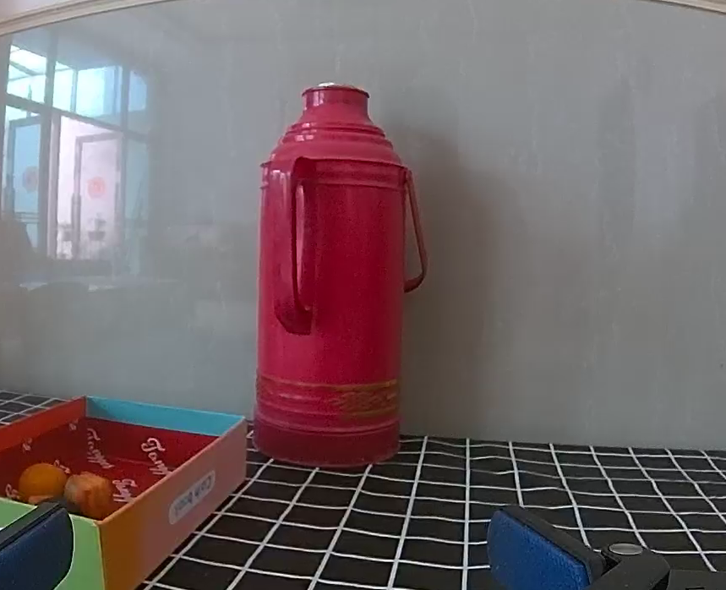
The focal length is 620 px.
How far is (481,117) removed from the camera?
26.83 inches

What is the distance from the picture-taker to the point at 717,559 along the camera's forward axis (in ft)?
1.248

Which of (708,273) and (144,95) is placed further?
(144,95)

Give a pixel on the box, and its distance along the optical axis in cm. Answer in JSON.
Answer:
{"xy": [149, 518], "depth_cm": 33.8}

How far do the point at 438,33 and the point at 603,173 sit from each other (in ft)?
0.792

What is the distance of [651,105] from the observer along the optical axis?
653 mm

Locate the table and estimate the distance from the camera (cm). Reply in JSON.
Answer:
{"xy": [453, 535], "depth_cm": 43.2}

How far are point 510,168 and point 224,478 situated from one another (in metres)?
0.443

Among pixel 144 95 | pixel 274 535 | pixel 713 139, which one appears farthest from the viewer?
pixel 144 95

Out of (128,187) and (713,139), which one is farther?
(128,187)

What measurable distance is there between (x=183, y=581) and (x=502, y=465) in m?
0.348

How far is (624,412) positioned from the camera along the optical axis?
26.15 inches

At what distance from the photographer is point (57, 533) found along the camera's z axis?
0.342 feet

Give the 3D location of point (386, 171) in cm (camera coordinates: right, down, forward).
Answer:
(2.3, -11.3, 57.0)

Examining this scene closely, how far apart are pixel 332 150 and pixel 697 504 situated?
0.455 metres

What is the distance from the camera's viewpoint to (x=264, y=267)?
1.915ft

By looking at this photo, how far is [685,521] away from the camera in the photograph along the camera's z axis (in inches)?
17.78

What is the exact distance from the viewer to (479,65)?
679 mm

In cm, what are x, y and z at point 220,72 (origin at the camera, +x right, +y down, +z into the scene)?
(-16.6, -27.3, 72.3)
